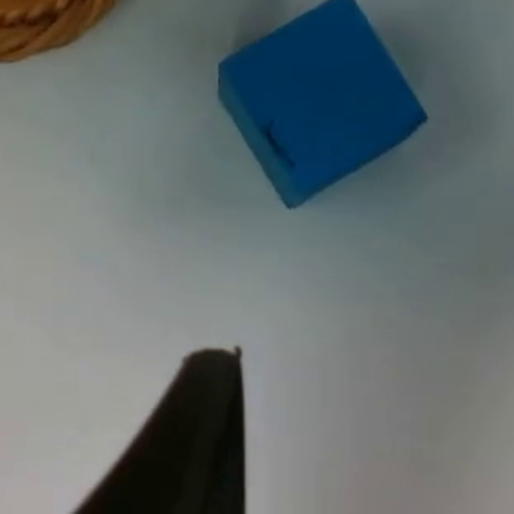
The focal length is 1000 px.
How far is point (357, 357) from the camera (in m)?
0.35
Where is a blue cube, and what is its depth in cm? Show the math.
Location: (318, 99)
Edge pixels: (276, 30), (360, 167)
Span in the image = √((360 - 276)² + (167 - 30)²) = 161 px
True span ≈ 5.1 cm
Distance from the camera = focal length · true span / span in the image = 1000 · 5.1 / 161 = 31.7 cm
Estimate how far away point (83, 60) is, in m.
0.36
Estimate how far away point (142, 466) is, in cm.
9.0
